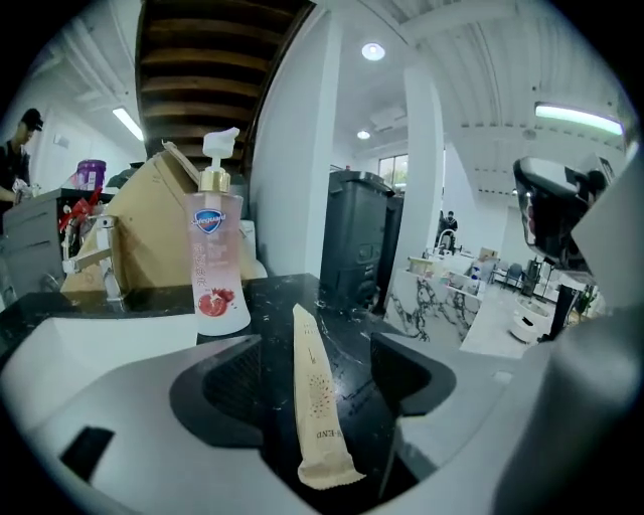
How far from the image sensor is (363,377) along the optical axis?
0.148 m

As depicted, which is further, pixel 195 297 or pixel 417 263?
pixel 417 263

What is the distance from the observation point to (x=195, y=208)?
5.45 inches

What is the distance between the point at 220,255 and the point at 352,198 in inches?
34.01

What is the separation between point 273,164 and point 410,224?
1.241 metres

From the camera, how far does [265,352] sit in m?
0.173

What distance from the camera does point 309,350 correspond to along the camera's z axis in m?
0.174

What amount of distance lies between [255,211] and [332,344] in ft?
6.516

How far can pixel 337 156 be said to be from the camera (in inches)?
181.77

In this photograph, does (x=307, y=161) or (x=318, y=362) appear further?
(x=307, y=161)

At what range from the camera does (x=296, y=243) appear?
0.801 m

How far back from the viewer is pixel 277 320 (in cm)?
24.1

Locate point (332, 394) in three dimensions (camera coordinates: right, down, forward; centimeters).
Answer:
(1.0, 13.3, 11.9)

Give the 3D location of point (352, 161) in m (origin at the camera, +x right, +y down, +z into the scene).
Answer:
(1.128, -3.632, 5.019)

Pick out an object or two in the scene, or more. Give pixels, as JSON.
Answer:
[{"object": "tan toiletry tube", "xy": [316, 402]}]

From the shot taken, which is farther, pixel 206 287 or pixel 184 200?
pixel 206 287

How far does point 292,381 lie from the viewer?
139 mm

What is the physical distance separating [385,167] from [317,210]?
7.002 m
